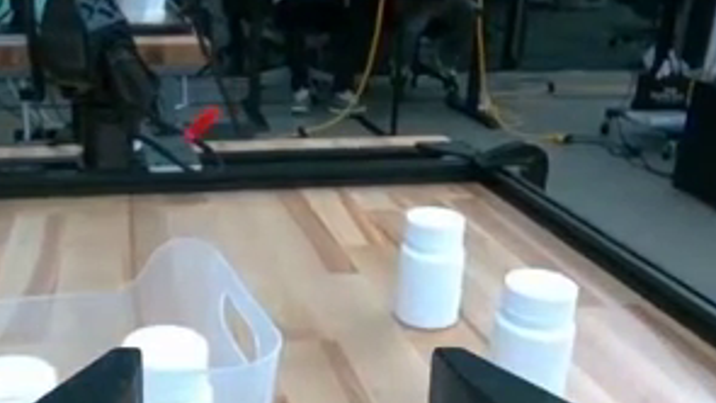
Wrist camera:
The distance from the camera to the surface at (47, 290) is 52.7cm.
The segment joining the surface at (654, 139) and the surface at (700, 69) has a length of 40.7cm.
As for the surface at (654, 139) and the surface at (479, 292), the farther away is the surface at (654, 139).
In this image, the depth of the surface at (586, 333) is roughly 53.2cm.
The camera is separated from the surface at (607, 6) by 504.4cm.
